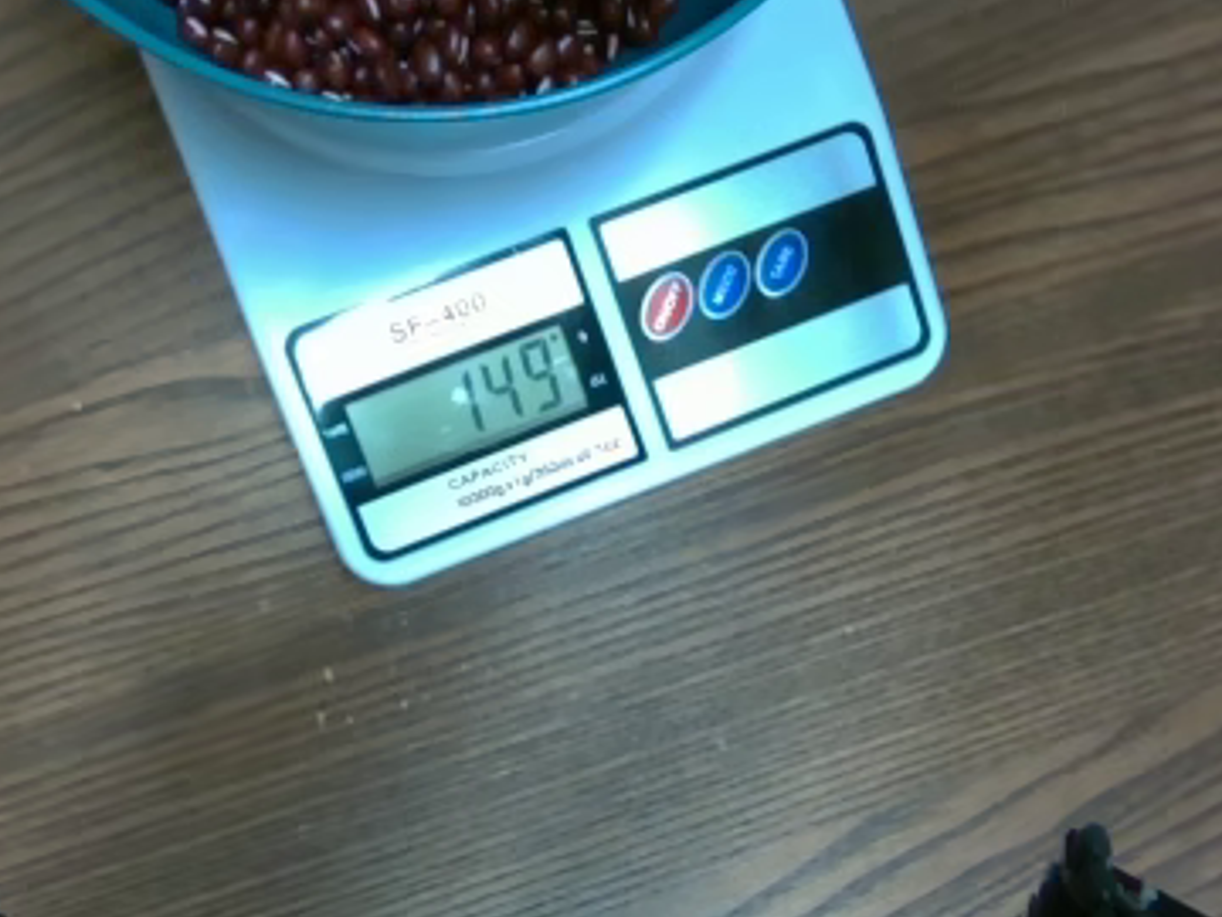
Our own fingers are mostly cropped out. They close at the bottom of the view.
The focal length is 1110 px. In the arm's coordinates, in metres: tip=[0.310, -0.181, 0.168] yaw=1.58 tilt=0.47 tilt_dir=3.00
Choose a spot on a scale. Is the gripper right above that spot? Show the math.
Scale: pixel (585, 348)
Where the gripper would land: (462, 666)
Offset right in the image ≈ 0.027 m
Offset up in the image ≈ 0.075 m
Image right, in the arm's axes = (cos(yaw), sin(yaw)) = (cos(1.58), sin(1.58)) = (-0.009, 1.000)
Image up, in the arm's axes = (-sin(yaw), cos(yaw)) = (-1.000, -0.009)
Move = offset right · image right + offset up · image up = 0.027 · (-0.009, 1.000) + 0.075 · (-1.000, -0.009) = (-0.075, 0.026) m
Goal = tip + move = (0.310, -0.181) + (-0.075, 0.026) = (0.235, -0.155) m
Length of the move = √((-0.075)² + 0.026²) = 0.079 m
Lined up (within 0.02 m)? 0.079 ≥ 0.02, so no
